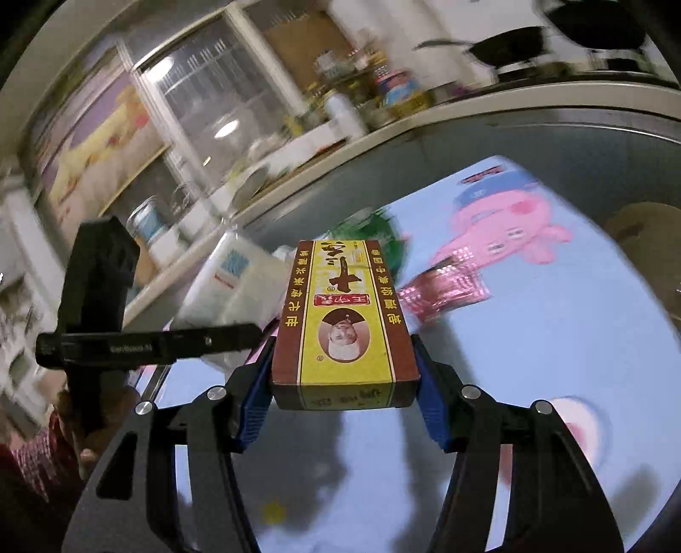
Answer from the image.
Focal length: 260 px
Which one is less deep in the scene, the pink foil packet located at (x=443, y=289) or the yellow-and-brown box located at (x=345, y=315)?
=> the yellow-and-brown box
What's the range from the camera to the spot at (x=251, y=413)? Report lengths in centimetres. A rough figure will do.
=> 8 centimetres
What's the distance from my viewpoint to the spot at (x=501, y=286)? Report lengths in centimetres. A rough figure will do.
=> 20 centimetres
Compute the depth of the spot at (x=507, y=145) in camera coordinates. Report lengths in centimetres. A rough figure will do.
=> 48 centimetres
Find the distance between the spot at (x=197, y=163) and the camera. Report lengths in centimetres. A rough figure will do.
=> 122 centimetres
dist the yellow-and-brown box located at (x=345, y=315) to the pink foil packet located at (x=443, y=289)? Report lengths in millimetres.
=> 126 millimetres
